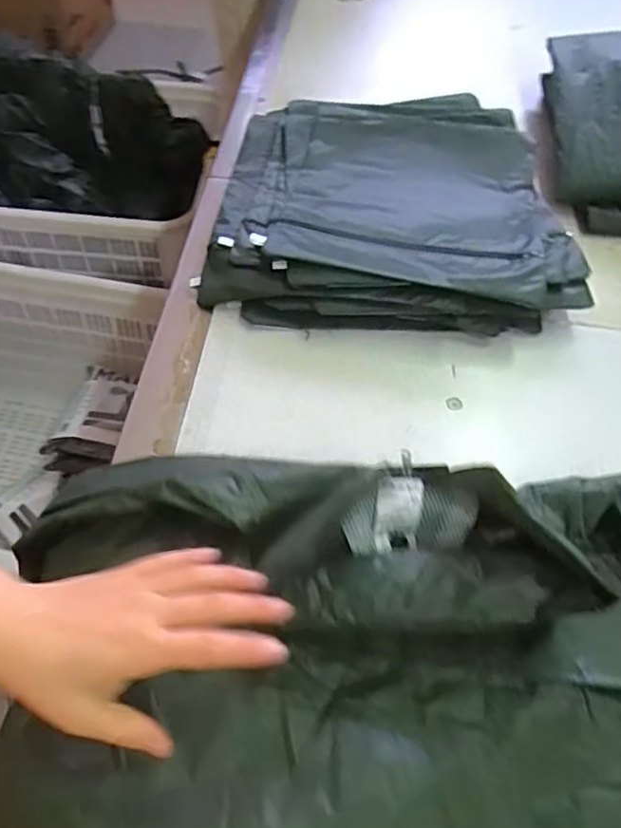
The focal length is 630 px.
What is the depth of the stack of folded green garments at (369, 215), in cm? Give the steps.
Edge pixels: (195, 287), (594, 302)
Real size ≈ 44.9 cm
Size in the image = sqrt((594 - 195)^2 + (302 - 287)^2) = 399 px
Distance from the camera = focal length * real size / size in the image = 630 * 44.9 / 399 = 70.9 cm
